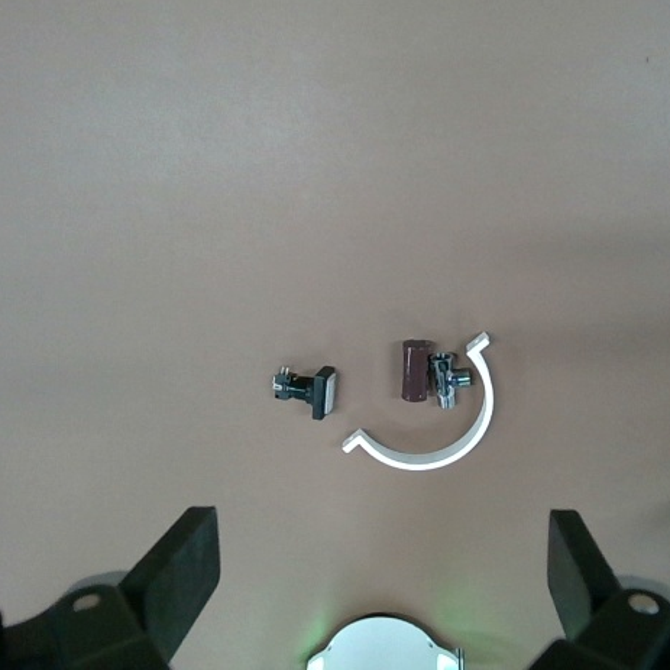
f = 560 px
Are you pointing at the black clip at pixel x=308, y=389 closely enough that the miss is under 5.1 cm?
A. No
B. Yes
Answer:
A.
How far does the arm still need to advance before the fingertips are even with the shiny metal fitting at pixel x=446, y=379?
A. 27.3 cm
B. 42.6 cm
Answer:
B.
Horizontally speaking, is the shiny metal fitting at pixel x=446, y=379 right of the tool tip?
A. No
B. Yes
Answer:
B.
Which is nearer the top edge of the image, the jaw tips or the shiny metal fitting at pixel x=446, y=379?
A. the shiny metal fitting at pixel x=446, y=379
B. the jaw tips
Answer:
A.
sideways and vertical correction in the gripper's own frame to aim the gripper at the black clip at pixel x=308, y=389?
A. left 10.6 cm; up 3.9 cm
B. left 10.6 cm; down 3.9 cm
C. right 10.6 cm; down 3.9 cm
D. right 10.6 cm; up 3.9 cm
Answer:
B.
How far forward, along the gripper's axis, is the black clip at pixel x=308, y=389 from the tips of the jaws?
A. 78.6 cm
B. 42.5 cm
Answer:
B.
